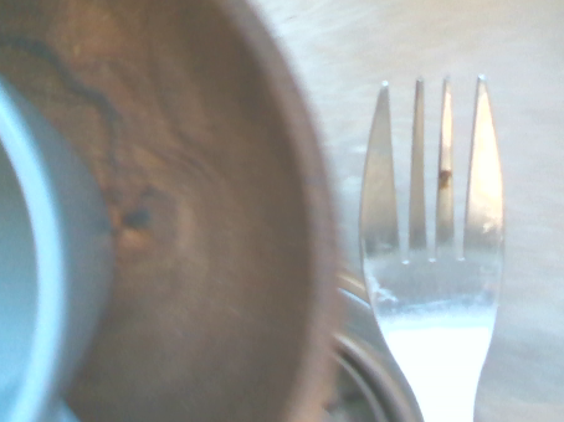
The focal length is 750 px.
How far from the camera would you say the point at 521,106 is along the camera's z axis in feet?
0.74

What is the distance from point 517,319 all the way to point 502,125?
0.06 m

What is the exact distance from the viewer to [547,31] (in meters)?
0.23

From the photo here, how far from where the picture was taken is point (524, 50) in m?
0.23

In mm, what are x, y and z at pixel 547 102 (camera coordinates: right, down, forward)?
(79, -33, 224)

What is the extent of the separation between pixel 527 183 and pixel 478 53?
1.63 inches

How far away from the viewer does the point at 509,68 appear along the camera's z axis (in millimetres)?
225

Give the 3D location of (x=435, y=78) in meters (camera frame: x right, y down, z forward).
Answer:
(0.046, -0.040, 0.225)

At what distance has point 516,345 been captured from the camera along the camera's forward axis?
0.22m

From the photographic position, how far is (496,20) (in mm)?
226

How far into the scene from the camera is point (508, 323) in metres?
0.22

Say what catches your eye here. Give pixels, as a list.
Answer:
- round brown wooden bowl (190, 205)
- slim silver metal fork (439, 329)

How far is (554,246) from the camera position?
22.2 cm
